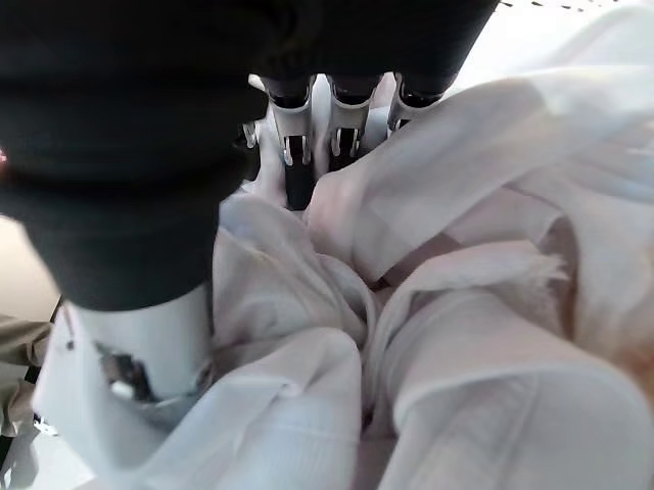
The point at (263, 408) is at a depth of 0.074 m.
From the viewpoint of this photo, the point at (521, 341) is 0.075 m away.
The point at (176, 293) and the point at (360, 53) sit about 0.065 m from each other.
